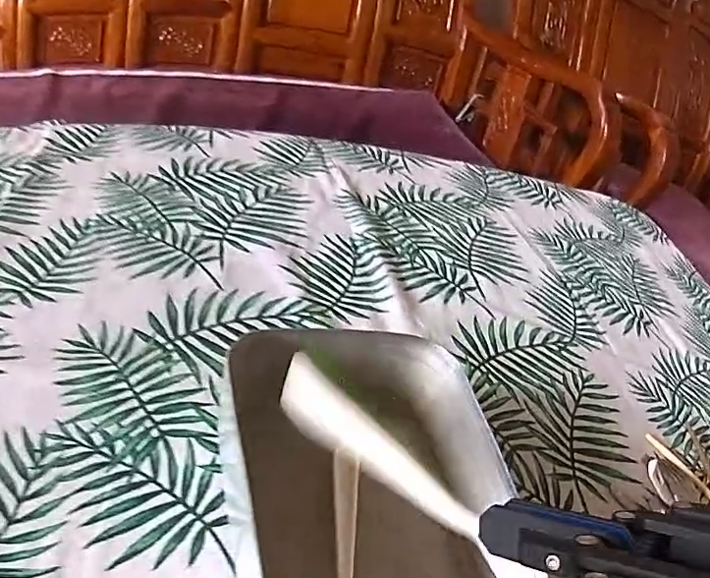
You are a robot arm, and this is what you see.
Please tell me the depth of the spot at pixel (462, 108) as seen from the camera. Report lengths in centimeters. 121.4 centimeters
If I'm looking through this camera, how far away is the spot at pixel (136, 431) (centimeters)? 28.3 centimeters
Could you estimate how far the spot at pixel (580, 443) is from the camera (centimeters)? 37.0 centimeters
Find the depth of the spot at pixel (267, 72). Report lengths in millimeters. 1186 millimeters
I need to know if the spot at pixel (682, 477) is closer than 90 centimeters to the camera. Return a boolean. true
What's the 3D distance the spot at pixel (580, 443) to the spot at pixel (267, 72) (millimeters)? 1031 millimeters
